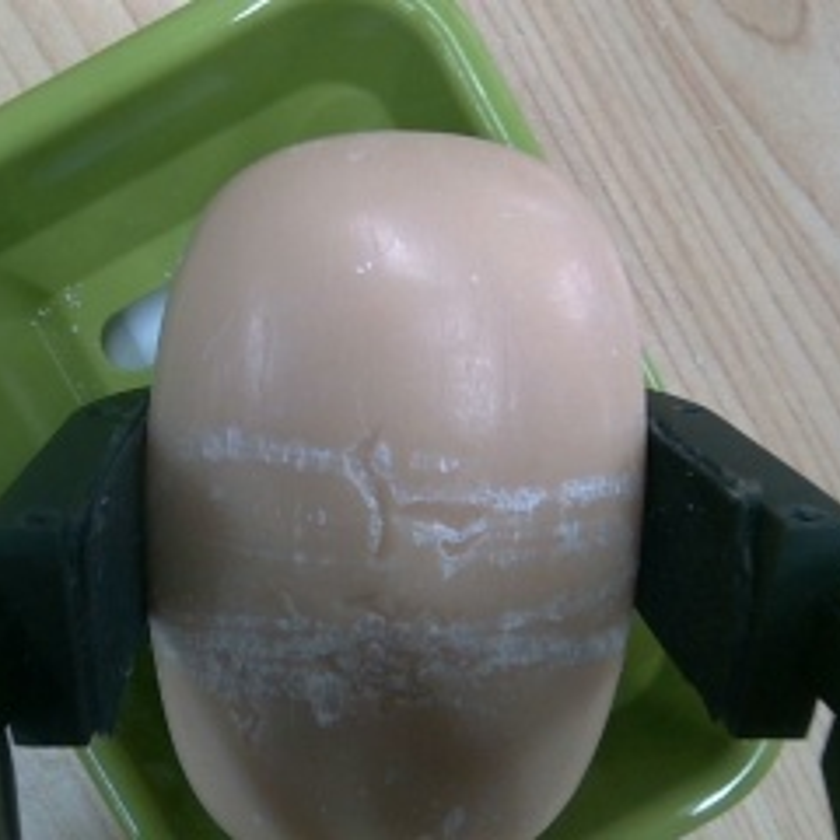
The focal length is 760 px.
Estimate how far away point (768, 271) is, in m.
0.139
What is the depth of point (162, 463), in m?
0.079
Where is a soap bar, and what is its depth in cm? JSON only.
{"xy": [397, 432], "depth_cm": 7.0}
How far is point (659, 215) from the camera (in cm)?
13.8
